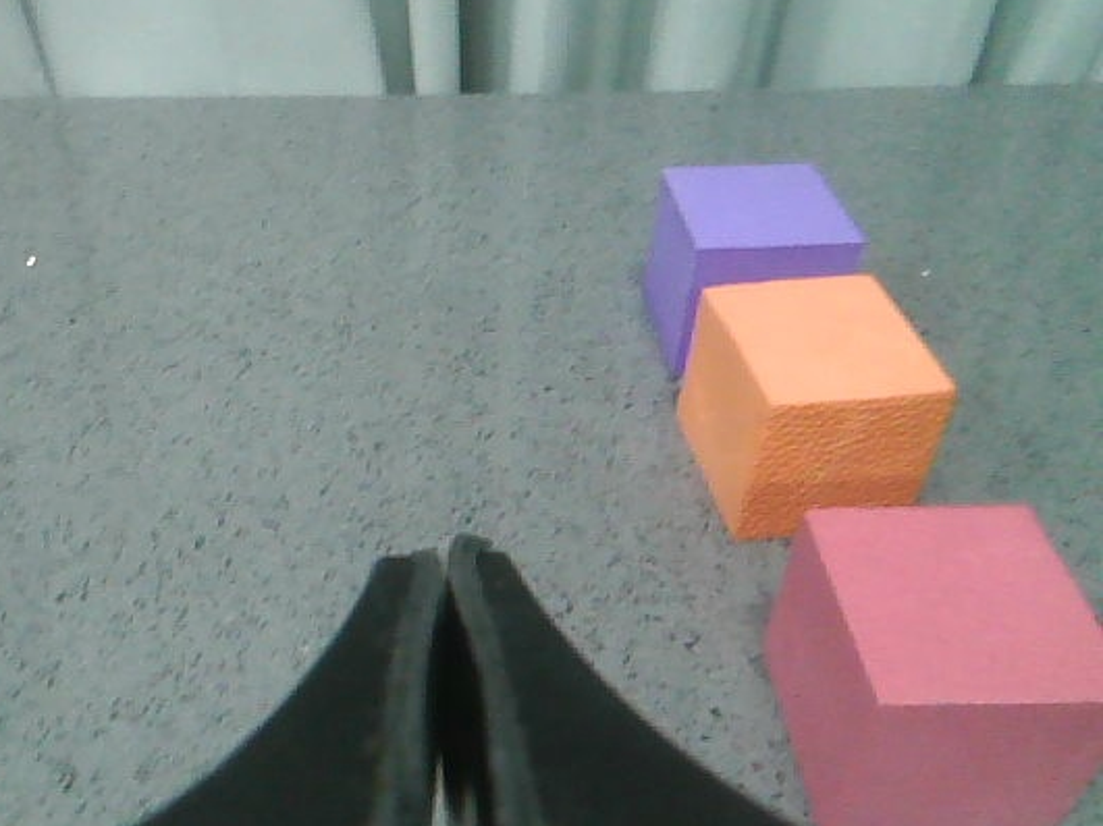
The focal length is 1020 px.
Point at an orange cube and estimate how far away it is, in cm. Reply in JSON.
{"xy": [815, 401], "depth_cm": 30.3}
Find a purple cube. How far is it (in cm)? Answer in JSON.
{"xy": [732, 223], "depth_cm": 38.0}
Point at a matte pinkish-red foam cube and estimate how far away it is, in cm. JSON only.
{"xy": [933, 638], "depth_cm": 23.8}
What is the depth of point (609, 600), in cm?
32.0
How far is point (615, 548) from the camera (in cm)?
33.6
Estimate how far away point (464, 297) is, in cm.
44.9
